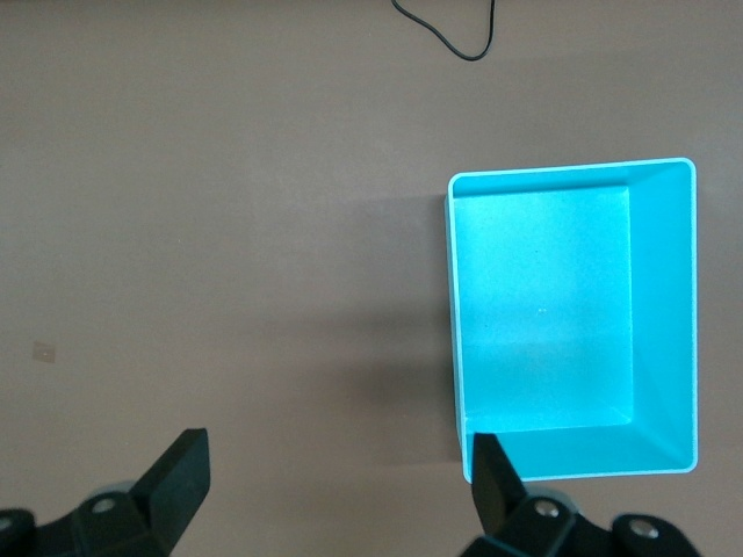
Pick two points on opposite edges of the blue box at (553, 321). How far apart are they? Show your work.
Actual span ≈ 24.3 cm
Edge pixels: (451, 327), (696, 314)
Apparent span = √((696 - 451)² + (327 - 314)²) = 245 px
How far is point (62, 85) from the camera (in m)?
0.53
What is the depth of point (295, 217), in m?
0.54
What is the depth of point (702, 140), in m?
0.52
